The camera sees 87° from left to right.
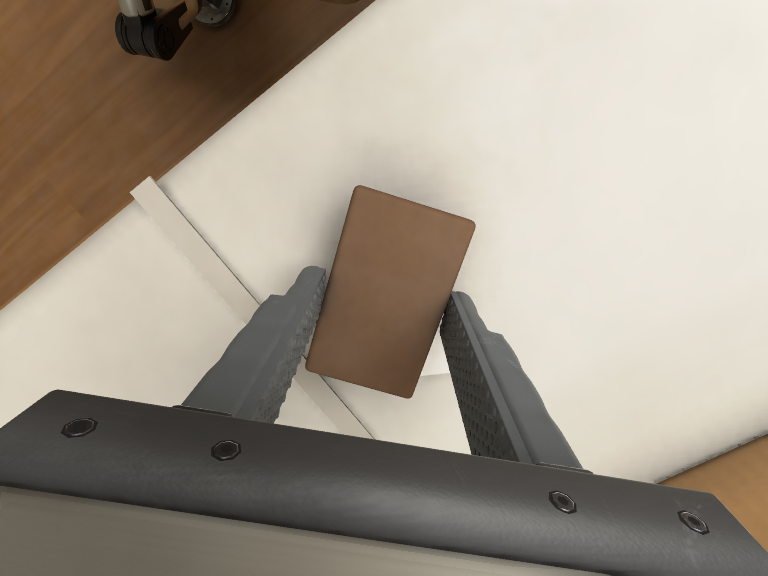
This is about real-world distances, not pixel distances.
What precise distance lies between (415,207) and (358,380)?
0.094 metres

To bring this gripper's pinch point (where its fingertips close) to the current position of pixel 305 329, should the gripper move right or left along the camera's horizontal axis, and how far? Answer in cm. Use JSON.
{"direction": "left", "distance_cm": 3.1}

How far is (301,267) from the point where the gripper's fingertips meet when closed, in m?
0.058

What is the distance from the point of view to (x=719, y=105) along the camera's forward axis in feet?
0.666

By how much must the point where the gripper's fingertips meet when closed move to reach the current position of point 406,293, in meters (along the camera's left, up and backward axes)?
(-0.011, 0.004, 0.010)

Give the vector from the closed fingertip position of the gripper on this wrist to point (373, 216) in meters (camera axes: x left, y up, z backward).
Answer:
(0.005, 0.040, 0.021)

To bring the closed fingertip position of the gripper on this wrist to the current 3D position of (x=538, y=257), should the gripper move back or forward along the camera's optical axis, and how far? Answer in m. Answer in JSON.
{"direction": "forward", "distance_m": 0.023}

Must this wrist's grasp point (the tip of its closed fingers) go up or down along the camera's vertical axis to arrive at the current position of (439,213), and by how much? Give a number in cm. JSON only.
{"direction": "up", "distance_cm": 4.1}

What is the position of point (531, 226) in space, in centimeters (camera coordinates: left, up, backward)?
(-8.2, 3.4, -22.5)

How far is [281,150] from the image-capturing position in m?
0.213

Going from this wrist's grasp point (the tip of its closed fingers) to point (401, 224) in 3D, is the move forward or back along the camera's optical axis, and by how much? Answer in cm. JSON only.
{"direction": "back", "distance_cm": 2.0}

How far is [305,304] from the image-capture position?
0.157 metres

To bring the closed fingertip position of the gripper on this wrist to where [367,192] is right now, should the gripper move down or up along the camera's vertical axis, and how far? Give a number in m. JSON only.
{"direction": "up", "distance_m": 0.050}

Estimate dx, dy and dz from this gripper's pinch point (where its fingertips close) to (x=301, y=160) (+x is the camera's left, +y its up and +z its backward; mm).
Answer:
(44, 74, -7)

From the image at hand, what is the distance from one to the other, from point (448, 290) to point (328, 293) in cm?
5.9

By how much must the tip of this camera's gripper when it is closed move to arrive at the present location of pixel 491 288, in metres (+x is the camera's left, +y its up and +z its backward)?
(-0.063, 0.006, -0.030)

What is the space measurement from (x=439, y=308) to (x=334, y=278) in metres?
0.054

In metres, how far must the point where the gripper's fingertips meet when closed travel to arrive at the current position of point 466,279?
0.057

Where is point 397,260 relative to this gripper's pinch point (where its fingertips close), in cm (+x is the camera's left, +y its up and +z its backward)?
(-0.6, 2.0, 1.5)

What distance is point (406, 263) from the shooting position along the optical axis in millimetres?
194
